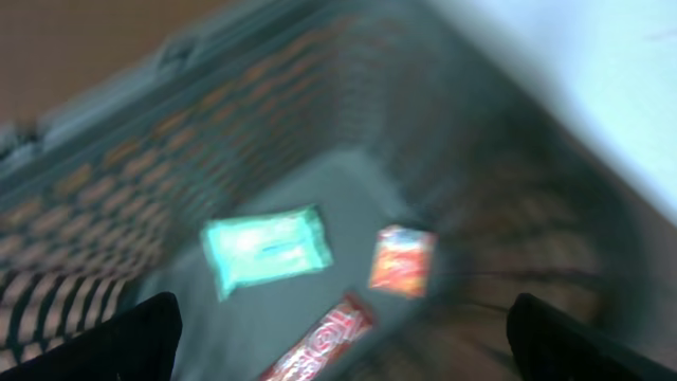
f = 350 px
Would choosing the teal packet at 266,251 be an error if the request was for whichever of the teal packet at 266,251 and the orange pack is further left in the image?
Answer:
No.
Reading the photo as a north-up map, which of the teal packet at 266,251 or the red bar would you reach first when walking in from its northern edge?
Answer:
The teal packet.
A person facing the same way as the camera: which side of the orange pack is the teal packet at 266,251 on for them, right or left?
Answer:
Left.
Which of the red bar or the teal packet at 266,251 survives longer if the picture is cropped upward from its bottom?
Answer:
The teal packet.
